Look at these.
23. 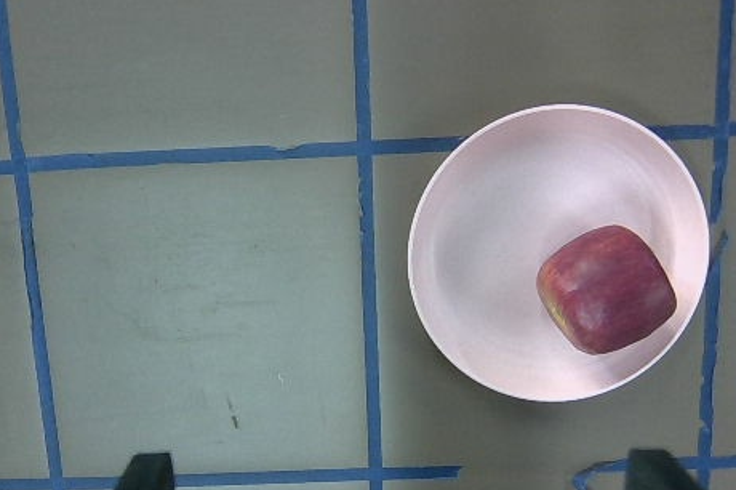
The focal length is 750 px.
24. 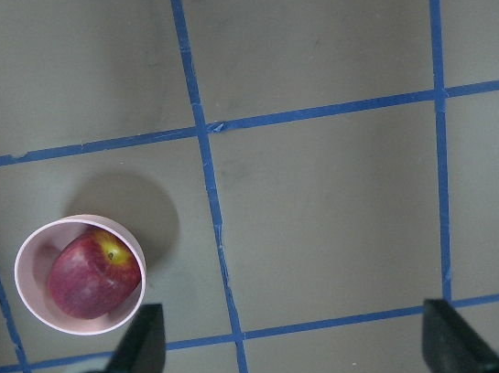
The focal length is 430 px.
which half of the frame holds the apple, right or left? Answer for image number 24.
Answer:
left
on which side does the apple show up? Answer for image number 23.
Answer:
right
